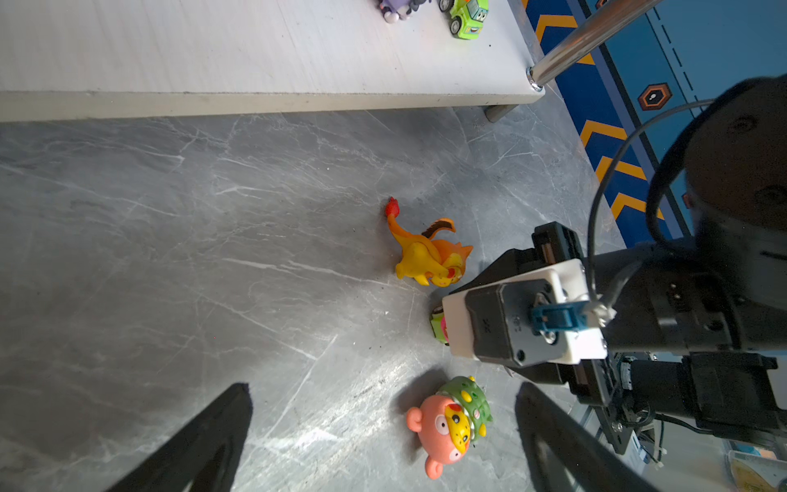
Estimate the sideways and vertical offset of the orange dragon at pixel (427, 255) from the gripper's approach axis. right by 1.3 inches and down by 0.8 inches
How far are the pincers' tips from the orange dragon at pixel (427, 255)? 5.4 inches
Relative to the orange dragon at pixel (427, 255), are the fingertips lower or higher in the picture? lower
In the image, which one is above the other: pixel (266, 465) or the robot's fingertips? the robot's fingertips
